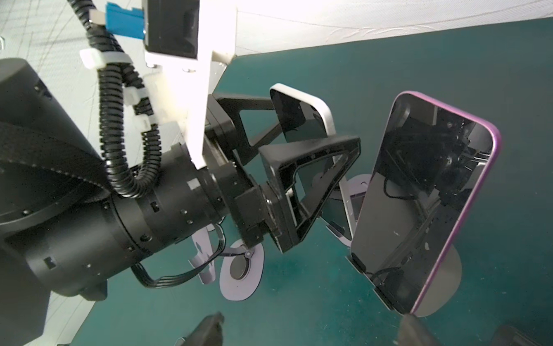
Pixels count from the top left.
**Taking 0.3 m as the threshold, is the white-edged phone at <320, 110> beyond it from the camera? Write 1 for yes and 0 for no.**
0

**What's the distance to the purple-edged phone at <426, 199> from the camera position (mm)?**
From where the picture was taken, the purple-edged phone at <426, 199> is about 169 mm away.

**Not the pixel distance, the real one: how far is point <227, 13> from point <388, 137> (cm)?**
Straight-line distance, point <227, 13> to point <388, 137>: 13 cm.

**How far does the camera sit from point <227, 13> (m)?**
Looking through the camera, point <227, 13> is about 0.15 m away.

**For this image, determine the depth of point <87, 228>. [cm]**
Relative to the camera, point <87, 228> sits at a depth of 17 cm.

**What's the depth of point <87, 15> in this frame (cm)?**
The range from the camera to point <87, 15> is 14 cm.

